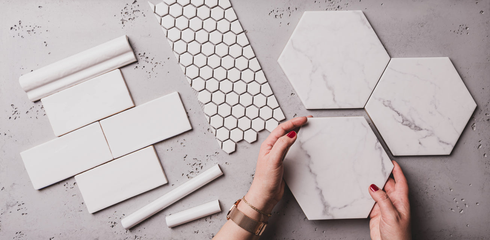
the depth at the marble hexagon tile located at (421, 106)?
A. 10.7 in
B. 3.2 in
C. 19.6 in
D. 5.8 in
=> C
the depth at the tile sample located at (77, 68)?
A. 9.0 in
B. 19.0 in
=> B
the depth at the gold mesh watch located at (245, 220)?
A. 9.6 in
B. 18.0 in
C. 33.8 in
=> B
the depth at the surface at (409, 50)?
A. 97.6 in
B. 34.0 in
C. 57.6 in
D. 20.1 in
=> D
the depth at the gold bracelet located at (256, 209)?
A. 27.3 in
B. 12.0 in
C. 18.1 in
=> C
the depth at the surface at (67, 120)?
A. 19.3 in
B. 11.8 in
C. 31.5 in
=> A
